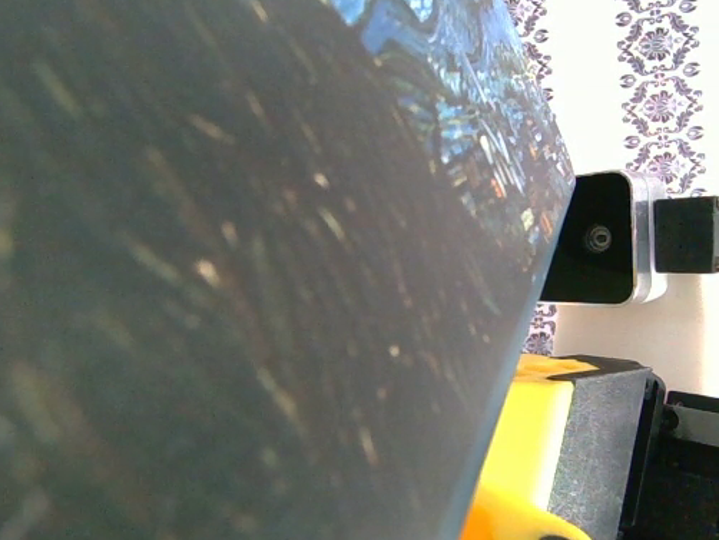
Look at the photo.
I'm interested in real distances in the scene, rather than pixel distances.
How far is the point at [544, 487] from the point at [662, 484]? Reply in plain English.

About 0.055 metres, straight-line.

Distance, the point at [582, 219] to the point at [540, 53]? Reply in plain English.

I'd say 0.465 metres.

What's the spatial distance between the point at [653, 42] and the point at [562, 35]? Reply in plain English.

roughly 0.086 metres

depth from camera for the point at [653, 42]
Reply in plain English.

Looks like 0.546 metres.

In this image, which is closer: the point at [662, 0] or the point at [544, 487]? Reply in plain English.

The point at [544, 487], I think.

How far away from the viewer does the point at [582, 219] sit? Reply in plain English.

Roughly 0.182 metres.

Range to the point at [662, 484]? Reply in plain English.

The point at [662, 484] sits about 0.149 metres away.

